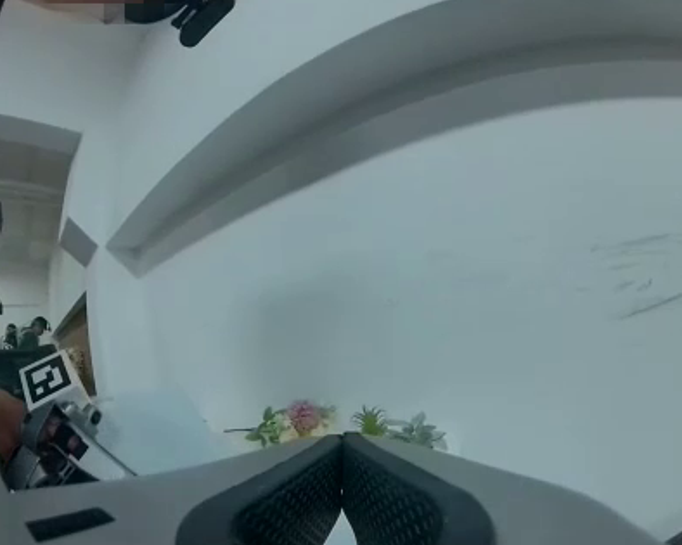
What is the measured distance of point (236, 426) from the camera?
67.5 centimetres

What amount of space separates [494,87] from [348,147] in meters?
0.323

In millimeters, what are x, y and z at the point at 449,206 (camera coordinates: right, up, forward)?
(193, 121, 452)

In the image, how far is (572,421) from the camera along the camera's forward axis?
304mm

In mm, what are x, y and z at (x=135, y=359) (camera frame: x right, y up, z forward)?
(-945, -370, 978)

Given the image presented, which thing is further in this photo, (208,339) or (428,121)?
(208,339)

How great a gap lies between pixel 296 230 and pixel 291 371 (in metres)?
0.334

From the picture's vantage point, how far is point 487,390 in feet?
1.258

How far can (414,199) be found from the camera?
1.590 ft

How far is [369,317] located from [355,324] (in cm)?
3.4

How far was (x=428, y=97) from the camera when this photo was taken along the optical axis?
486 mm

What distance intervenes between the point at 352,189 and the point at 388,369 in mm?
377

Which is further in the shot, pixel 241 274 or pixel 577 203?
pixel 241 274

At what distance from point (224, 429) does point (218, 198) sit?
74.1cm

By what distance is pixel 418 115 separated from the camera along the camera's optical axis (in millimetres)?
495

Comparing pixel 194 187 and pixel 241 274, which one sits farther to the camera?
pixel 194 187

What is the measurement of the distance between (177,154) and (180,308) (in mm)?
529

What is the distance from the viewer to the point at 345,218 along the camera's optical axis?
55.5 cm

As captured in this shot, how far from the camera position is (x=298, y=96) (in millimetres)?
518

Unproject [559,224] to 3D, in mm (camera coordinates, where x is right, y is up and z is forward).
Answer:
(355, 89, 357)

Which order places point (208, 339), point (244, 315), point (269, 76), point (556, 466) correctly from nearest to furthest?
point (556, 466) < point (269, 76) < point (244, 315) < point (208, 339)

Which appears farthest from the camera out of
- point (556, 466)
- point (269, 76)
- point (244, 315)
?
point (244, 315)

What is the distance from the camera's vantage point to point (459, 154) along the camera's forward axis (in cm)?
44.9
